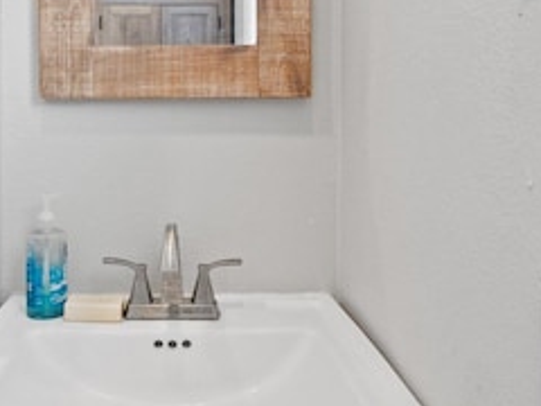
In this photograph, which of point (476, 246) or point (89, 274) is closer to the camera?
point (476, 246)

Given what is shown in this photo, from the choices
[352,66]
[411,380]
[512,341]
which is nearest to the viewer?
[512,341]

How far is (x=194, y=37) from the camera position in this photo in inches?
53.3

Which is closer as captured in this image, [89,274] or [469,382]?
[469,382]

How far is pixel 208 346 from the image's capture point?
1281 mm

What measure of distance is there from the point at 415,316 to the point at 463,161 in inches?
10.1

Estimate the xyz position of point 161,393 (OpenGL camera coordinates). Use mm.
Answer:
(-178, -298, -1243)

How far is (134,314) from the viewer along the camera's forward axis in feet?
4.31

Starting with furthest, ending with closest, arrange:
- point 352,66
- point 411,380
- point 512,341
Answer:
point 352,66, point 411,380, point 512,341

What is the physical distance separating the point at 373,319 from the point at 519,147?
0.58 meters

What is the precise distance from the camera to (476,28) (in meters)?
0.77

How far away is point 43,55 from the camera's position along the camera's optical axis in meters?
1.31

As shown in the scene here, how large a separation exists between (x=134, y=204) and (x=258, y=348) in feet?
1.13

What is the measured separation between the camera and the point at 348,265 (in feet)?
4.54

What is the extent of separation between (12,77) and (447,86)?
83 centimetres

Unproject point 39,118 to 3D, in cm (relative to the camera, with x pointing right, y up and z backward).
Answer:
(-43, 15, -135)

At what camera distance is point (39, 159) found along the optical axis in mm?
1363

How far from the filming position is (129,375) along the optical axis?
4.07 ft

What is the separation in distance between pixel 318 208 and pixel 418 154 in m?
0.49

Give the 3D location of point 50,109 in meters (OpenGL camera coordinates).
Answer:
(-0.41, 0.17, -1.35)

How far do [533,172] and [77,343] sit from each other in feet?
2.69

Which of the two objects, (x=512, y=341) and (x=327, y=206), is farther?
(x=327, y=206)

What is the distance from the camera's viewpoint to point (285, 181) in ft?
4.69
